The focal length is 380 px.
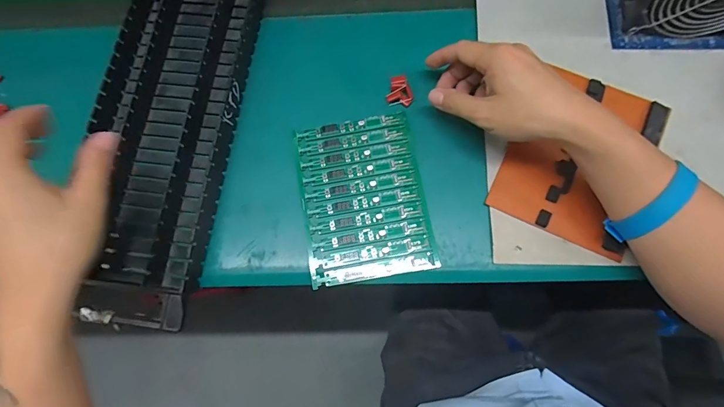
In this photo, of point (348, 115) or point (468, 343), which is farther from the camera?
point (468, 343)

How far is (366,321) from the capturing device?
100.7 centimetres

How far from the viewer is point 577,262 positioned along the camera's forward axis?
35.5 centimetres

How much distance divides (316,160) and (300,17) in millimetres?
184

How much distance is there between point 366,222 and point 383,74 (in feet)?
0.554

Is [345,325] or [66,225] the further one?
[345,325]

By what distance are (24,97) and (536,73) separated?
545 mm

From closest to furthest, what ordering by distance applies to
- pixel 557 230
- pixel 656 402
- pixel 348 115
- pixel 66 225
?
pixel 66 225, pixel 557 230, pixel 348 115, pixel 656 402

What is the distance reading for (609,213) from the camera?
32.8cm

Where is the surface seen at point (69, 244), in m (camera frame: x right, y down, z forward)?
(-0.199, 0.028, 0.260)

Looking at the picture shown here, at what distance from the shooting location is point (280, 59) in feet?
1.409

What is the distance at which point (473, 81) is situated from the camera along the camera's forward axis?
388mm

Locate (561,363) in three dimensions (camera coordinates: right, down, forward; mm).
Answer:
(295, 237, 563)

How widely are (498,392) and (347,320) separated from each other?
60.2 centimetres

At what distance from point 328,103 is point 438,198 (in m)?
0.157

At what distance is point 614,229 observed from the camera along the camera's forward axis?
1.084 ft

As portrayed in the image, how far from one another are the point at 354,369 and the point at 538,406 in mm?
732

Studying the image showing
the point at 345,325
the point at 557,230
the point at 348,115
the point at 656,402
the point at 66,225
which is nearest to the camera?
the point at 66,225

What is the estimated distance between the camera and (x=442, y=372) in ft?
1.649

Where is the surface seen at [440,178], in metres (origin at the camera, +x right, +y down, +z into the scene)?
(0.078, -0.025, 0.382)

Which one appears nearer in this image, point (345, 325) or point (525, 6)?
point (525, 6)

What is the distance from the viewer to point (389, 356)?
21.52 inches

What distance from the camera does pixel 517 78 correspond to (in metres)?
0.315
